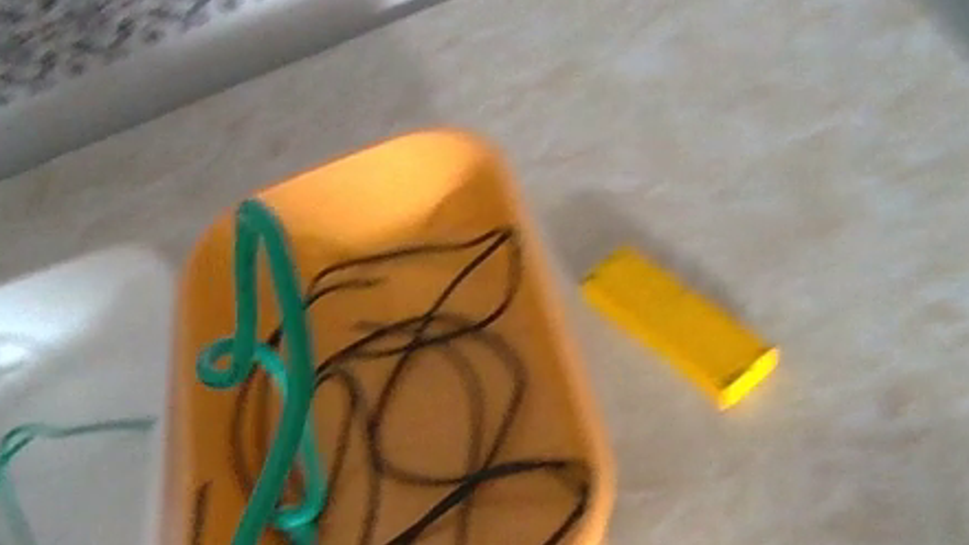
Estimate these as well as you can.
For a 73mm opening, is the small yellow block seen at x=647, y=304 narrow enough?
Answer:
yes
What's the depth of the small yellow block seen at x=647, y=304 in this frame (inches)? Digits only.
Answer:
15.1
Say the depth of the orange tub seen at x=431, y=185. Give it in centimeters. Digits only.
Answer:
43.0
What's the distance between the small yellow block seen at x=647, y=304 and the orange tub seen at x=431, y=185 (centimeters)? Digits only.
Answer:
12.5
